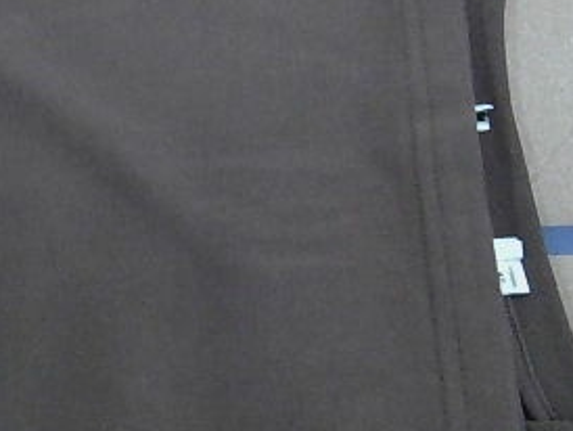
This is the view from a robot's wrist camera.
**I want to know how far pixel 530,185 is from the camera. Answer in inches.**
12.4 in

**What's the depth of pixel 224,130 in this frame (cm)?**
33.7 cm

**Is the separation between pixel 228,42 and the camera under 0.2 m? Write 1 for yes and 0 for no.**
0

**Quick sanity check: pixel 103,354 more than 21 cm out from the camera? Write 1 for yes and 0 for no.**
1

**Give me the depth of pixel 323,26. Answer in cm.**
35.4 cm

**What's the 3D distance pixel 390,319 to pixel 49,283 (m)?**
0.112 m

